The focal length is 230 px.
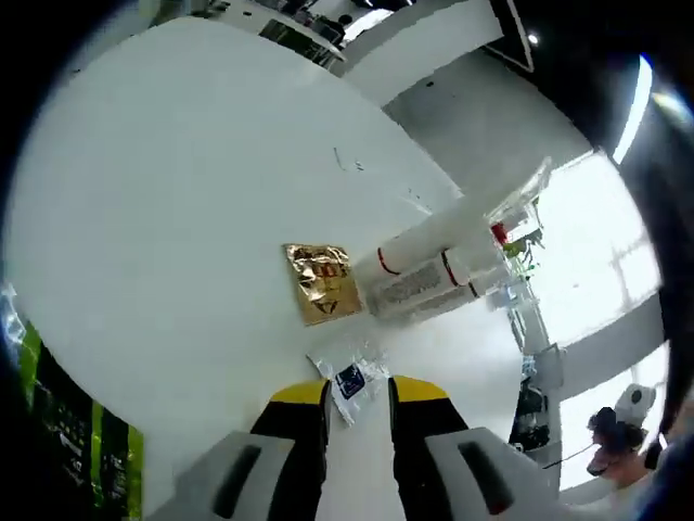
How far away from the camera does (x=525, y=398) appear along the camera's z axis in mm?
1153

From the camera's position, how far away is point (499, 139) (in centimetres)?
186.9

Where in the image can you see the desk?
[162, 195]

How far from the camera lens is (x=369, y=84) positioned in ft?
5.909

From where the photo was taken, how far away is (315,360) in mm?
148

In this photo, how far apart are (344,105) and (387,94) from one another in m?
2.247

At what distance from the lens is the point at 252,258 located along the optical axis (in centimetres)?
14.6

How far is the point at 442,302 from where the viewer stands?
0.204 meters

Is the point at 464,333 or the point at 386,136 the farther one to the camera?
the point at 386,136

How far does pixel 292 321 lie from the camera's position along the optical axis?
0.492 feet

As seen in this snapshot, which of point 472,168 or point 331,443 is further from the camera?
point 472,168

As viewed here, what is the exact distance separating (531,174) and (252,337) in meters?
0.205

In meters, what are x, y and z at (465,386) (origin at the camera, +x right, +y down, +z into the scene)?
(0.164, 0.168, 0.289)

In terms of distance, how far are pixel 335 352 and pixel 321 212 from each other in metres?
0.133

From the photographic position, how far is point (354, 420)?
0.146 m

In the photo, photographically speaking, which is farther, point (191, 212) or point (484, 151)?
point (484, 151)

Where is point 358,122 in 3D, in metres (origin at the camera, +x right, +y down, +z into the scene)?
(0.002, -0.360, 0.453)

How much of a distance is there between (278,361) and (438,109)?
3.295 m
